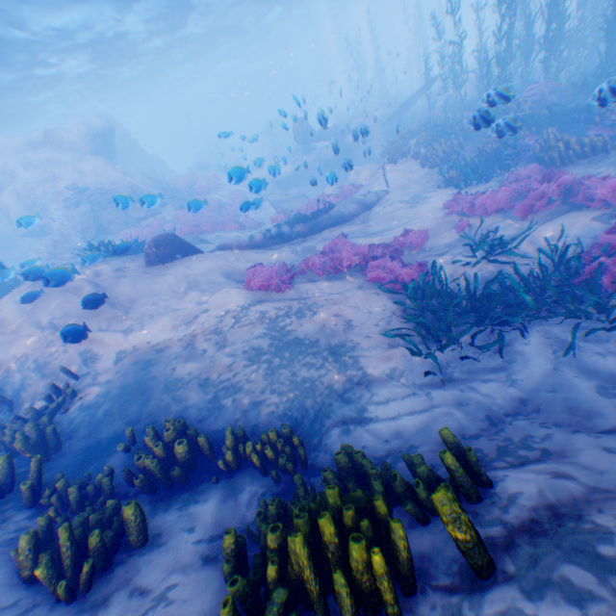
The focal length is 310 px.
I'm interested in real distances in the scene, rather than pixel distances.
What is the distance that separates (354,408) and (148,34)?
111ft

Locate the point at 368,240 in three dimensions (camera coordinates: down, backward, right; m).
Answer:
(-2.43, -11.01, 2.15)

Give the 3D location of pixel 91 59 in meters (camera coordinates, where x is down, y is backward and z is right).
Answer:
(-20.27, -25.09, -17.60)

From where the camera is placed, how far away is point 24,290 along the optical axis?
30.7 ft

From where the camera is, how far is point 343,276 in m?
9.17

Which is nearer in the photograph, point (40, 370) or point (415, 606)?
point (415, 606)

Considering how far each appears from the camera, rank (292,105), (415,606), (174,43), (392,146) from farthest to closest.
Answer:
1. (292,105)
2. (174,43)
3. (392,146)
4. (415,606)

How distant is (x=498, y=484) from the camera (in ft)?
10.2

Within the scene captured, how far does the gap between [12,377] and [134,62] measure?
35529 mm

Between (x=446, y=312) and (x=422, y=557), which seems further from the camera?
(x=446, y=312)

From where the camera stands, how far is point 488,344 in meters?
5.71

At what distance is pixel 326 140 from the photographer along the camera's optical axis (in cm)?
2477

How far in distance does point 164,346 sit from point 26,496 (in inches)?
151

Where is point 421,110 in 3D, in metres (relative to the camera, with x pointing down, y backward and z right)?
(-16.23, -25.27, 9.28)

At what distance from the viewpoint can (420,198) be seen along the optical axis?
12.5 m

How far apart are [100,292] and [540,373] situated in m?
11.0

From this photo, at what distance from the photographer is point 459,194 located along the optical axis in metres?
10.5

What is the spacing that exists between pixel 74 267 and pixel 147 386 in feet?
11.7

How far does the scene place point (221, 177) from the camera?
88.5 ft

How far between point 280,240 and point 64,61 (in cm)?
2604

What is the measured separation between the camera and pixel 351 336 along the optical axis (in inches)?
277

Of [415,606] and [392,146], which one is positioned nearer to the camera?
[415,606]

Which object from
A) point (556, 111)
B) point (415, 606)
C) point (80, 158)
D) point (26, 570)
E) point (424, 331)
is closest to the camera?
point (415, 606)
